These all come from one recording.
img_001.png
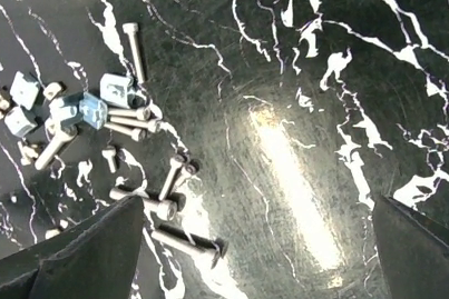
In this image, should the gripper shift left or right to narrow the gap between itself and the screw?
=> left
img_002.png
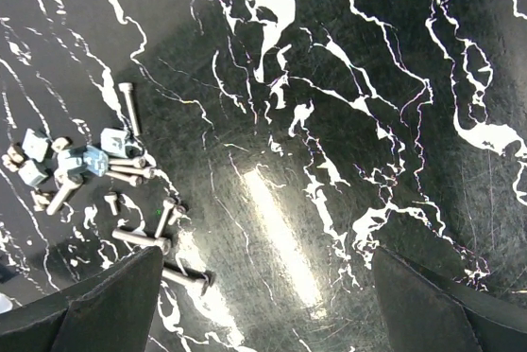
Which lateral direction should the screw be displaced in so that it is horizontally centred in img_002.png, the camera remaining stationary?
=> right
